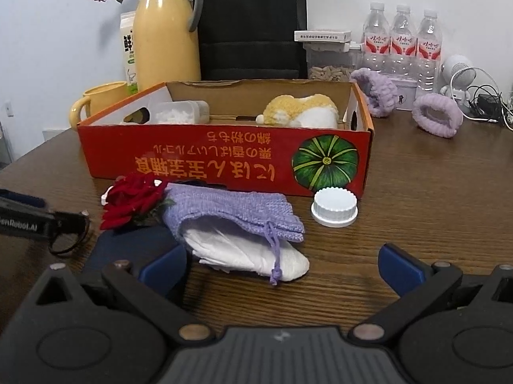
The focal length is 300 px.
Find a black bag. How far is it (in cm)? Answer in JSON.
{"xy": [253, 16], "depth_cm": 56.7}
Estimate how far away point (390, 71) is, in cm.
60.8
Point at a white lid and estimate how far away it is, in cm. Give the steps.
Pixel: (334, 207)
Endpoints: (311, 207), (357, 207)
Apparent size = 357 − 311 = 46 px
True size ≈ 3.9 cm
Depth = focal length × true size ÷ apparent size = 300 × 3.9 ÷ 46 = 25.4 cm
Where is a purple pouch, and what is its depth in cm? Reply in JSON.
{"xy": [235, 211], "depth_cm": 18.3}
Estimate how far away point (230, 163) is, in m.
0.27
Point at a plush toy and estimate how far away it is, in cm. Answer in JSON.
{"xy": [303, 111], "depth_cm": 37.1}
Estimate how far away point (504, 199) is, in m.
0.27
